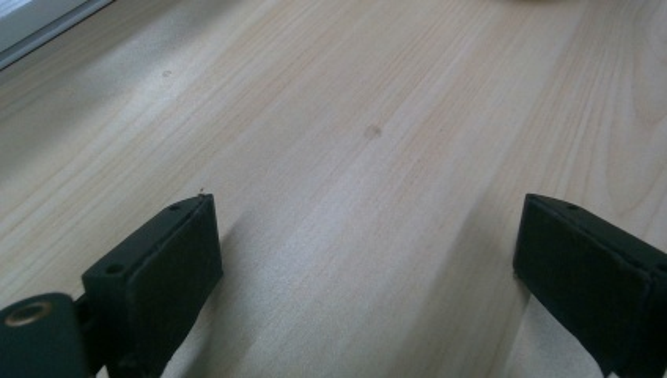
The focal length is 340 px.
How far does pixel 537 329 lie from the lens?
0.307 feet

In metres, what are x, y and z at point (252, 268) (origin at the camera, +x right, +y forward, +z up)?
(-0.024, 0.101, -0.023)

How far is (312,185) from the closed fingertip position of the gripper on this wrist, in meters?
0.019

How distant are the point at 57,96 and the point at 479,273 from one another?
164mm

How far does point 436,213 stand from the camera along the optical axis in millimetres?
110

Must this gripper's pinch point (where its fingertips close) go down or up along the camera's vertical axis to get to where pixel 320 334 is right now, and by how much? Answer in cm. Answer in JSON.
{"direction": "down", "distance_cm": 3.2}

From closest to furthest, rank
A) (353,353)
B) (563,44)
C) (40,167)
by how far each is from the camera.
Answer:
(353,353), (40,167), (563,44)

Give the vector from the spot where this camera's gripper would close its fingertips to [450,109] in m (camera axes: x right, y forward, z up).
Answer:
(0.035, 0.017, 0.038)

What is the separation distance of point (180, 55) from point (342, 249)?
0.107 meters

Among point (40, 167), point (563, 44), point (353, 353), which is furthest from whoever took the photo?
point (563, 44)

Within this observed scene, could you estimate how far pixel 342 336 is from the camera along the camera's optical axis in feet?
0.303

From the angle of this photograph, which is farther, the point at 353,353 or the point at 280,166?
the point at 280,166

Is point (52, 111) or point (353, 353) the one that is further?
point (52, 111)

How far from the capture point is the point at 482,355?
3.56 inches

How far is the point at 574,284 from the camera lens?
0.231 ft

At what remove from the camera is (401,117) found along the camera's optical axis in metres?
0.128

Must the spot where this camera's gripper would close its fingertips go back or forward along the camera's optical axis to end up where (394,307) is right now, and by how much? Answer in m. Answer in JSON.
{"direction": "back", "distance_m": 0.018}

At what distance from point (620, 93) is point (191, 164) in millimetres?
167

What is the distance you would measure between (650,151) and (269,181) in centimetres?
13.6

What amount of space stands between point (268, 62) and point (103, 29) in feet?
0.253

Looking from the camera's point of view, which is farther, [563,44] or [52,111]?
[563,44]

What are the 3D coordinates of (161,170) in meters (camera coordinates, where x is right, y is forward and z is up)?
(-0.059, 0.116, 0.006)

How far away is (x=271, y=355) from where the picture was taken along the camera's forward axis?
90 millimetres

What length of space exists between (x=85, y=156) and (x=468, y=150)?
13.4 centimetres

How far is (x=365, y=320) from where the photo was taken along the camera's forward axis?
9.4 centimetres

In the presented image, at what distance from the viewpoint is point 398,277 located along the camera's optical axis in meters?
0.100

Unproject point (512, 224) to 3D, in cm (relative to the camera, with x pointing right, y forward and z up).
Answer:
(5.7, 10.8, -1.1)
